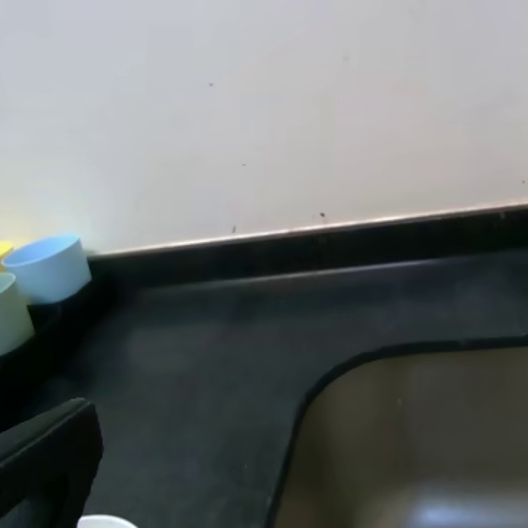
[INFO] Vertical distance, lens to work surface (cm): 24
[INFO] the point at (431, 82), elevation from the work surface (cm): 17
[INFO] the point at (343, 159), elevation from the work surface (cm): 11
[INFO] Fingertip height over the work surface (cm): 16
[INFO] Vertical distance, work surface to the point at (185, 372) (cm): 0
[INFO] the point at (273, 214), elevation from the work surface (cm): 7
